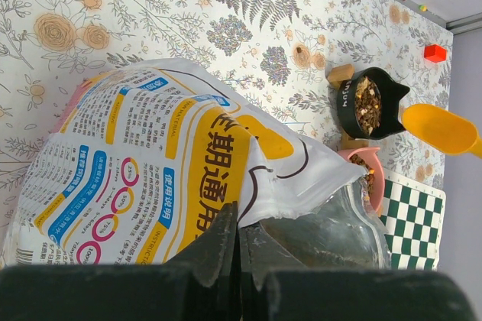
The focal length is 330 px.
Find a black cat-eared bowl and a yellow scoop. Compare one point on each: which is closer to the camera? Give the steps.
Black cat-eared bowl: at (392, 90), depth ≈ 59.6 cm
Yellow scoop: at (444, 130), depth ≈ 52.1 cm
Depths: 52.1 < 59.6
Closer: yellow scoop
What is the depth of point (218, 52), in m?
0.458
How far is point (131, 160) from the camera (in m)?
0.209
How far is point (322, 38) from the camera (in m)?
0.568
